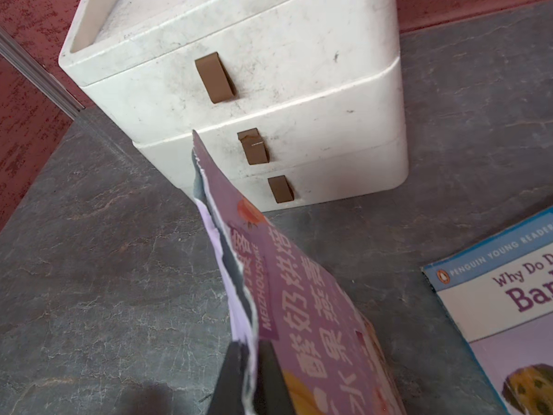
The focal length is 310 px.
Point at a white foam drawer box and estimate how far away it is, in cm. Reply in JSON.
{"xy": [231, 34], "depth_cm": 22.4}
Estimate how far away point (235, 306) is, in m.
0.099
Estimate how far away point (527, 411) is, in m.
0.217
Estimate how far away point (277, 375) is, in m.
0.077
